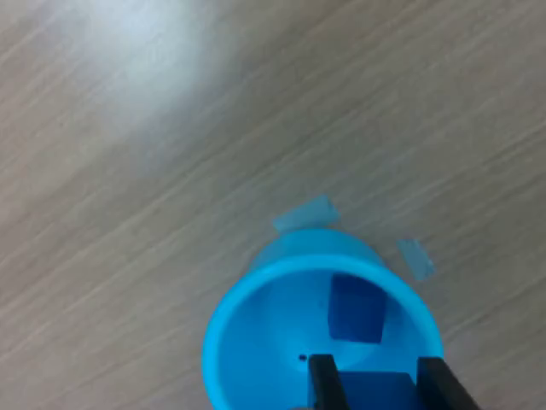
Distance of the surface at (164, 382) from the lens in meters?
0.309 m.
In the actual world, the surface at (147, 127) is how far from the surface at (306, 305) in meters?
0.128 m.
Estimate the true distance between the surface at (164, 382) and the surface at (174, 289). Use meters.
0.058 m.
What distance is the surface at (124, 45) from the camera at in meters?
0.267 m.
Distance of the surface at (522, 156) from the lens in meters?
0.267 m.
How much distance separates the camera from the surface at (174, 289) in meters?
0.295 m.
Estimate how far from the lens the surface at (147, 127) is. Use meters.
0.276 m.
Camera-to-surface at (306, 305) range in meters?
0.286 m.
